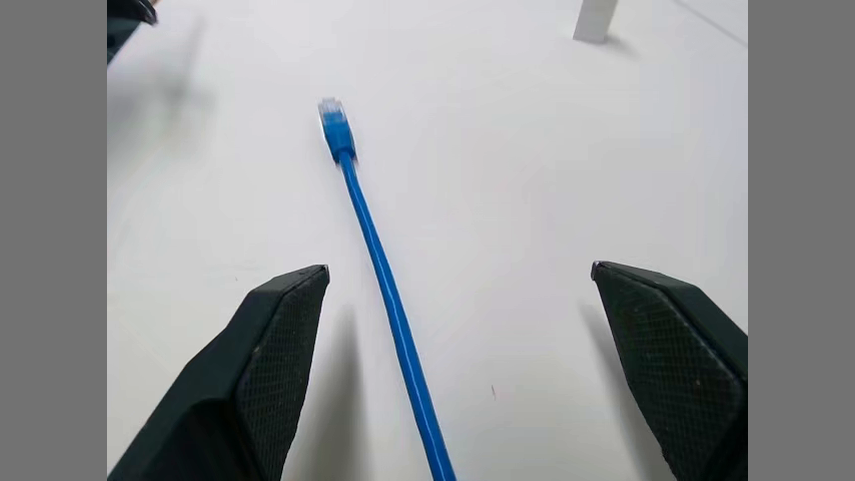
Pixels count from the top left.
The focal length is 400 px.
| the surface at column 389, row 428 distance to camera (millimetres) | 104 |
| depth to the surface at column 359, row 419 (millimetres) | 105 |
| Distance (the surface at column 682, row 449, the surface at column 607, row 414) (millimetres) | 41 |
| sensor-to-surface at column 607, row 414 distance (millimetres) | 107 |
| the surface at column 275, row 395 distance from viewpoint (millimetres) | 68 |
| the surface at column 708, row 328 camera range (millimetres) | 65 |
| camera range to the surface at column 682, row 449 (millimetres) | 68 |
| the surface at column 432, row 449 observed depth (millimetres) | 100 |
